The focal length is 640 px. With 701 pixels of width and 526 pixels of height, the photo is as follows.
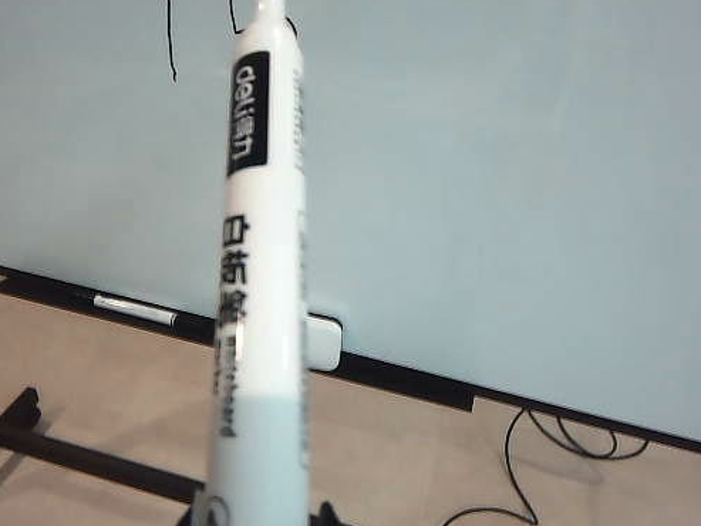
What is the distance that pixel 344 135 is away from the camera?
1.895ft

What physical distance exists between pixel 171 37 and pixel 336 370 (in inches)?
14.92

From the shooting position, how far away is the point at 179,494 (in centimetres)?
97.8

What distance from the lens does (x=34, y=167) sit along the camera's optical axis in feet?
2.313

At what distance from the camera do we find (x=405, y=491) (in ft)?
4.538

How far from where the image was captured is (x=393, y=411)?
61.58 inches

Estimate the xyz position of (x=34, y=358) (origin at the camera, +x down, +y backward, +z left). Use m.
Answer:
(0.249, -1.650, 0.818)

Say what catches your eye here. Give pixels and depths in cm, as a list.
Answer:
- marker pen (248, 283): 9.9 cm

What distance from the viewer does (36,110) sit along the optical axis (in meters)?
0.661

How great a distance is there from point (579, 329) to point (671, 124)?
0.684 ft

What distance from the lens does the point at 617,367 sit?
632 millimetres

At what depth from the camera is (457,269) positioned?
0.622 meters

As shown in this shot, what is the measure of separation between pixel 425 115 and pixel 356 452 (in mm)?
1067

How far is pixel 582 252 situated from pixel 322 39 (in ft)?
0.948

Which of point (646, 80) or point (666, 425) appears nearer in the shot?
point (646, 80)

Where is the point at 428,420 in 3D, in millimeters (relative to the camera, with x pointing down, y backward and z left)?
(373, -1544, -185)

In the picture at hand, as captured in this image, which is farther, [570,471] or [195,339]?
[570,471]

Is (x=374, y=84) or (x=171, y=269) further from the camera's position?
(x=171, y=269)
